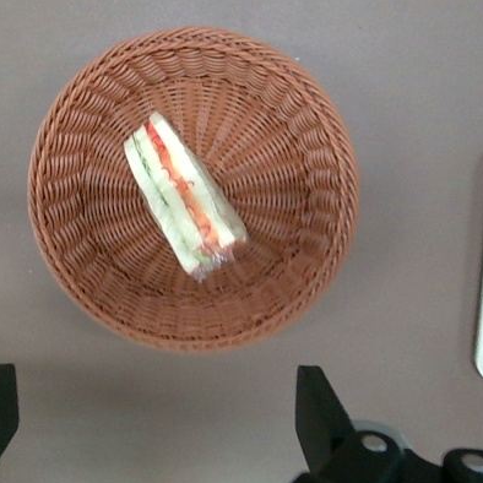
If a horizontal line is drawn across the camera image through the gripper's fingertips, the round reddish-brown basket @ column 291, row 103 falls above it.
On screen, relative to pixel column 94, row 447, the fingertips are higher.
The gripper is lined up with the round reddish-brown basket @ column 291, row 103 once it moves 0.097 m to the right and 0.110 m up.
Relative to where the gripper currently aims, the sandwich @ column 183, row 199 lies 0.004 m to the right and 0.032 m up.
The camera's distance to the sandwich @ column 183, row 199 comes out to 0.377 m.
